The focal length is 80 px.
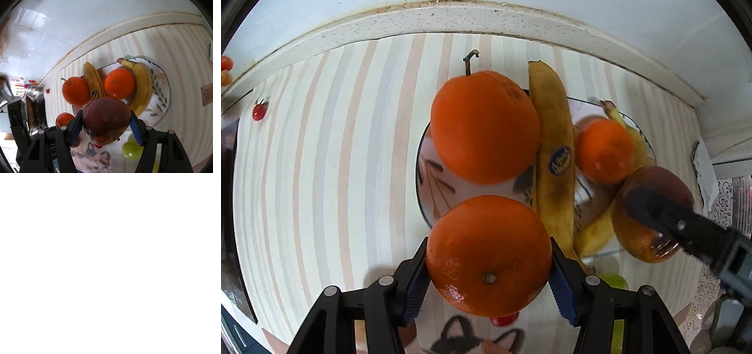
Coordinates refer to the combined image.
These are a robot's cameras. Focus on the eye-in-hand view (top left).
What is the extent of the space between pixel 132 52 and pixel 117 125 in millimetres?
191

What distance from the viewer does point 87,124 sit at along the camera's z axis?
3.26 inches

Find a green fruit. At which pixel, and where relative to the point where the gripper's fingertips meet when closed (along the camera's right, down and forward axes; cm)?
(131, 150), offset (5.1, 9.0, 0.3)

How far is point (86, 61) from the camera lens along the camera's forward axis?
28.1 centimetres

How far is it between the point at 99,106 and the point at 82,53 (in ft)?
0.87

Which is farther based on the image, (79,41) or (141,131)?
(79,41)

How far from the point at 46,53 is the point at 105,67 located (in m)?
0.25

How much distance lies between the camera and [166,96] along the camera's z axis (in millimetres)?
130

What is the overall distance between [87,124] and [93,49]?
0.874ft

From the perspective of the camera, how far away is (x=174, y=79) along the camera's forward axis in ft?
0.46

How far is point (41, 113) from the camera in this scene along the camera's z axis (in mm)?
470

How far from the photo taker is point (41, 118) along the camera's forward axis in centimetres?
45.8

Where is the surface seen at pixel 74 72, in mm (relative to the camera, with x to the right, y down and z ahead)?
(-128, -71, 311)

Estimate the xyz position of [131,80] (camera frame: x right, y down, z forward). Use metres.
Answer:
(0.048, -0.018, 0.150)

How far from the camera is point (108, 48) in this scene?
9.33 inches

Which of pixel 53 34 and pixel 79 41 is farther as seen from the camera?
pixel 79 41

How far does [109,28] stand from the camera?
0.19 meters

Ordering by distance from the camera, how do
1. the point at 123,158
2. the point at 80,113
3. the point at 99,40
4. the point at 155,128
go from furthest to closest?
the point at 99,40, the point at 123,158, the point at 155,128, the point at 80,113
